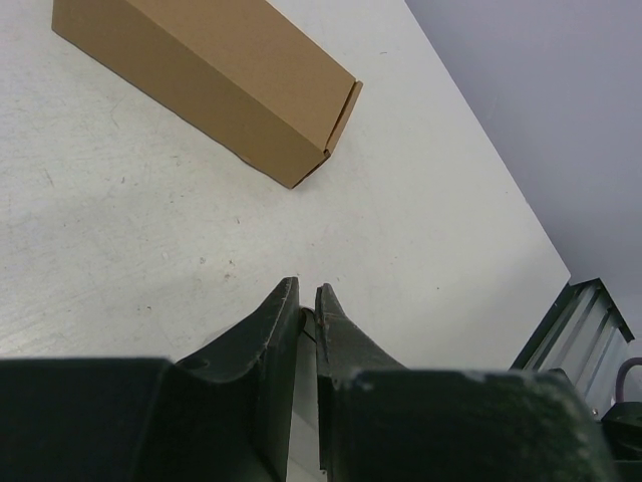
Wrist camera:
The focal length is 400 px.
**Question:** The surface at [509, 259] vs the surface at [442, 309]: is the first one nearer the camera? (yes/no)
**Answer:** no

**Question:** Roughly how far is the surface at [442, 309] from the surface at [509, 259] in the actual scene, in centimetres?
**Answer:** The distance is about 14.2 centimetres.

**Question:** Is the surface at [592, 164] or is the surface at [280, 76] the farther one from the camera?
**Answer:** The surface at [592, 164], by depth.

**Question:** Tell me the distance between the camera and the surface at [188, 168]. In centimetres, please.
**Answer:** Around 25.3 centimetres.

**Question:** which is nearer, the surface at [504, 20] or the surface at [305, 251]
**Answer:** That's the surface at [305, 251].

